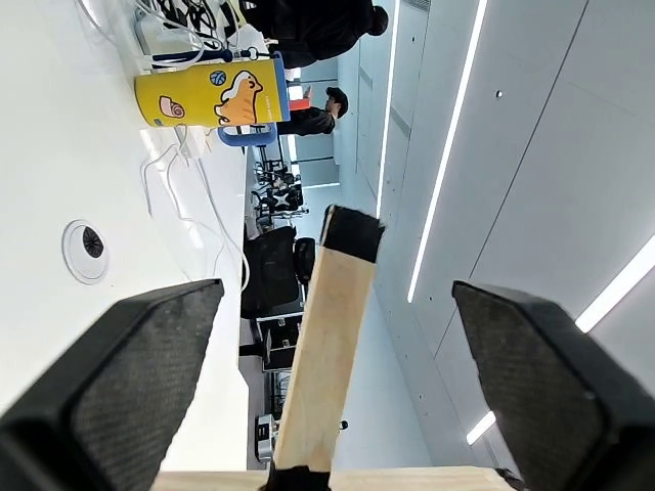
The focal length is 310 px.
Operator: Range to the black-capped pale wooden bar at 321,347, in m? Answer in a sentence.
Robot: The black-capped pale wooden bar at 321,347 is at a depth of 0.094 metres.
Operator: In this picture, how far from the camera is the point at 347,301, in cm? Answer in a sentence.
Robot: The distance from the camera to the point at 347,301 is 9.4 centimetres.
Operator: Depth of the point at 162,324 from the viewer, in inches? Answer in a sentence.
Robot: The point at 162,324 sits 2.6 inches from the camera.
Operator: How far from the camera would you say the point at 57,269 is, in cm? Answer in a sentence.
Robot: The point at 57,269 lies at roughly 24.7 centimetres from the camera.
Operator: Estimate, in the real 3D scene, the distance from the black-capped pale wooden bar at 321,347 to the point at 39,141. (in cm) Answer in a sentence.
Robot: The real-world distance between the black-capped pale wooden bar at 321,347 and the point at 39,141 is approximately 30.5 centimetres.
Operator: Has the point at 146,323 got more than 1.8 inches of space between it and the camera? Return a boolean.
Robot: True
